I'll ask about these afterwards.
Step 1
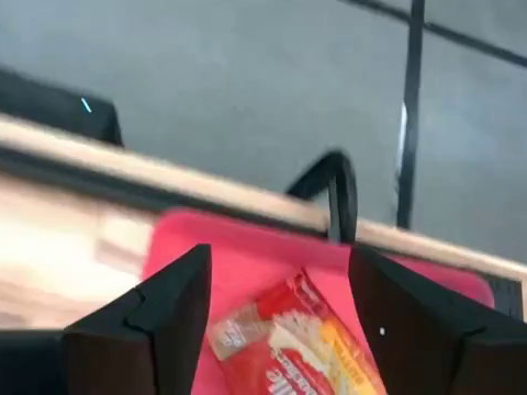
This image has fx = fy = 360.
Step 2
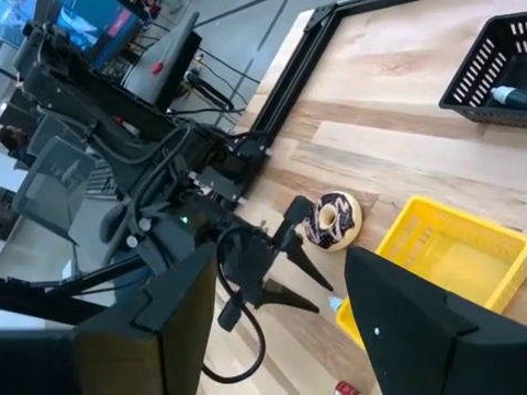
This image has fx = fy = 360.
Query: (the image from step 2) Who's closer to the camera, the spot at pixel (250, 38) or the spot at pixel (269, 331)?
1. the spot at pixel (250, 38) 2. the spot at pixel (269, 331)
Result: 2
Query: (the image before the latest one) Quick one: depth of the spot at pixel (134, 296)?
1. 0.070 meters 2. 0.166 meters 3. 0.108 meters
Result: 1
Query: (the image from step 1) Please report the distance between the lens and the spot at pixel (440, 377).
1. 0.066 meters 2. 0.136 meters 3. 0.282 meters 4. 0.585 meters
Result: 1
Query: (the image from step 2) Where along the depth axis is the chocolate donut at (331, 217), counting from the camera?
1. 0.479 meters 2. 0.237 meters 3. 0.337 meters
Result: 1
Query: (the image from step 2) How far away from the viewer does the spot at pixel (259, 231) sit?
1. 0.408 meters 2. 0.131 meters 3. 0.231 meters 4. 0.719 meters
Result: 1
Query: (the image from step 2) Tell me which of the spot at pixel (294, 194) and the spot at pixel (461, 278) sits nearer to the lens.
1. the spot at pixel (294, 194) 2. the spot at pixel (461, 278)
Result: 2
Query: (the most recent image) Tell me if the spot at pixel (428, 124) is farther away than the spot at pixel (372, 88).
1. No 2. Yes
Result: 1
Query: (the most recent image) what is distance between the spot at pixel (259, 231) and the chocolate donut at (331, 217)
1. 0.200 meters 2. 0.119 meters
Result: 2
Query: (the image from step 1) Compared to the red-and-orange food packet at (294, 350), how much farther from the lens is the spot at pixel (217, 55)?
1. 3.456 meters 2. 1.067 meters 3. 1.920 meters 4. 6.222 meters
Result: 2
